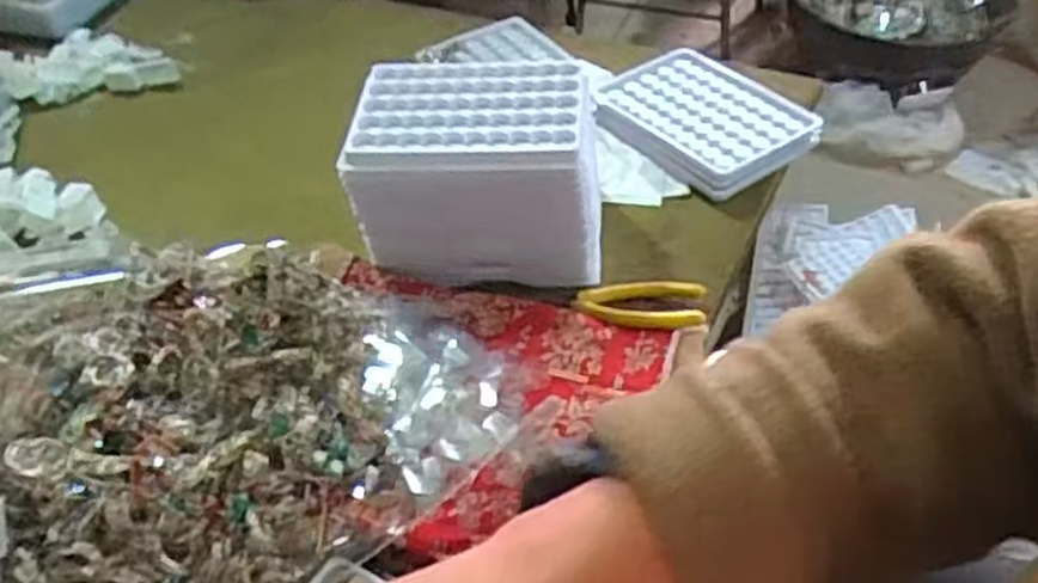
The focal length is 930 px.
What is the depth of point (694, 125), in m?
0.614
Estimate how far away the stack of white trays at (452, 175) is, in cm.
52.9
